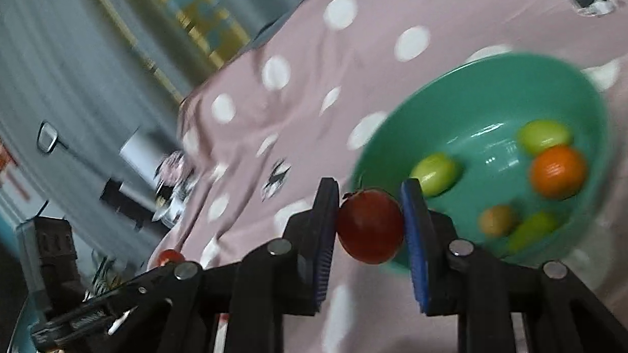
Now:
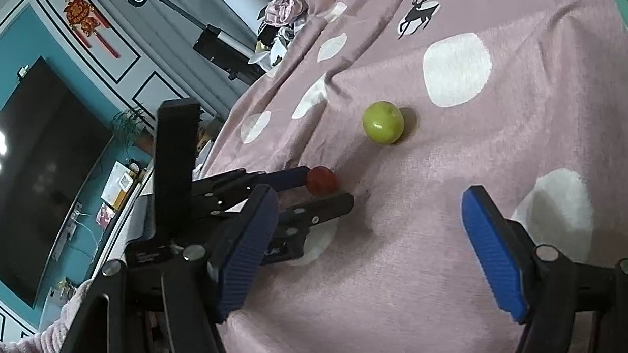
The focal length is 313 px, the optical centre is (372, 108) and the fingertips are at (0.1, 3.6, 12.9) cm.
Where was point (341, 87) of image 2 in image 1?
[228, 245]
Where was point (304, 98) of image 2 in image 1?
[203, 255]
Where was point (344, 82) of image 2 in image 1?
[229, 240]
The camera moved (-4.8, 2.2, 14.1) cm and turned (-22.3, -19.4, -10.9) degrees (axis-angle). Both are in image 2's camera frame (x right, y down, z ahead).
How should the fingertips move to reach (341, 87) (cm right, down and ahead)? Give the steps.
Match in image 1: (228, 245)
Lens distortion: too large to triangulate
Depth ≈ 36.6 cm
Right of the camera = (x − centre x) × depth / focal length = (341 − 372) × 36.6 / 313 = -3.6 cm
Down from the camera = (y − centre y) × depth / focal length = (87 − 108) × 36.6 / 313 = -2.5 cm
From the fingertips = (right, down, depth) − fingertips = (-3.6, -2.5, 36.6) − (0.1, 3.6, 12.9) = (-3.7, -6.1, 23.7) cm
Is that point where the fingertips would close? no
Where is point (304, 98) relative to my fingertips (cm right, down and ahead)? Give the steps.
Match in image 1: (203, 255)
Lens distortion: too large to triangulate
Depth ≈ 37.4 cm
Right of the camera ≈ -8.3 cm
Down from the camera ≈ -1.3 cm
From the fingertips = (right, down, depth) − fingertips = (-8.3, -1.3, 37.4) − (0.1, 3.6, 12.9) = (-8.4, -4.9, 24.5) cm
Is that point where the fingertips would close? no
